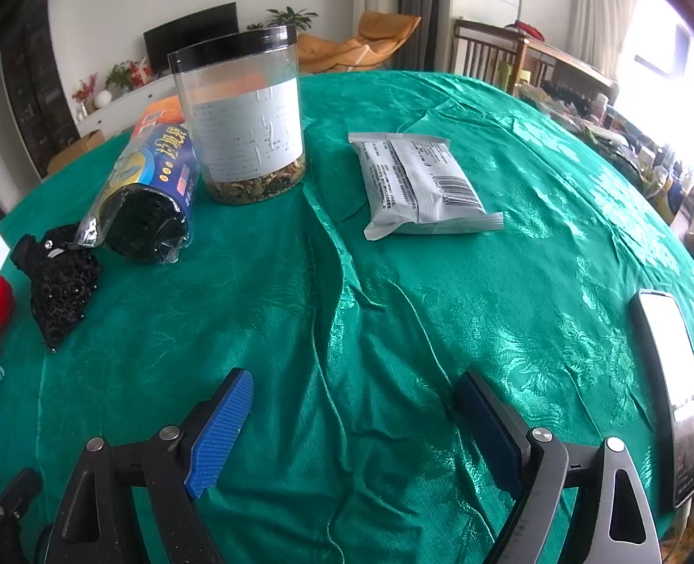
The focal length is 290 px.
Judging by eye, the spot at <387, 283> is 13.9cm from the camera.
From the lens, the spot at <248, 199> is about 18.2cm away.
Checking the spot at <443, 166> against the spot at <166, 179>, the one with less depth is the spot at <166, 179>.
Along the camera's viewing axis, the spot at <464, 471> is 8.4cm out.
The distance between the lens and the spot at <246, 100> is 13.4cm.
The range from the camera to the spot at <187, 368> is 11.4cm.
